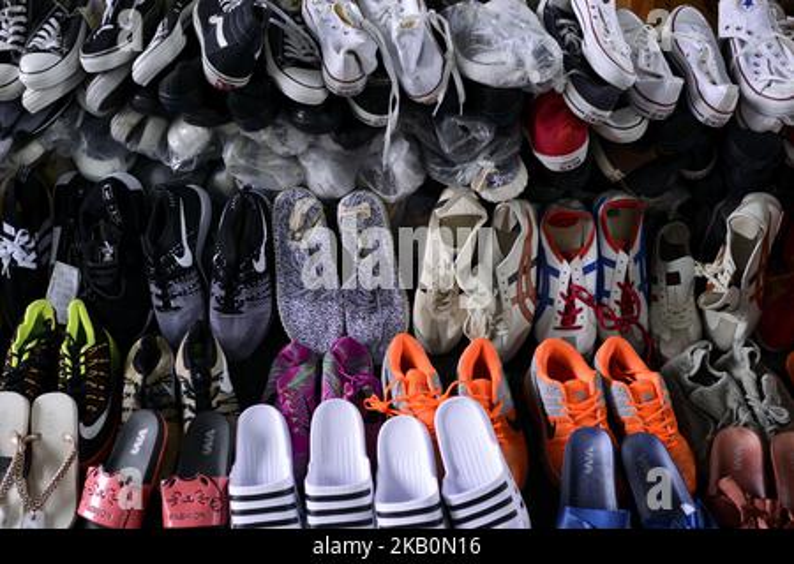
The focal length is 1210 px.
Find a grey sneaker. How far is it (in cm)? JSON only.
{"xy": [240, 277], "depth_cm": 181.4}
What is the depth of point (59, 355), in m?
1.745
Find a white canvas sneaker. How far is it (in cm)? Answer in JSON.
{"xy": [445, 270], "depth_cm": 181.9}
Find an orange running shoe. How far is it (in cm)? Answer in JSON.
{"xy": [643, 402], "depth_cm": 171.6}
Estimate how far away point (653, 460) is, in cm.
163.3
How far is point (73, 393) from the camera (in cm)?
168.7
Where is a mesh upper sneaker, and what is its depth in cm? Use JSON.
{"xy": [113, 258], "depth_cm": 180.8}
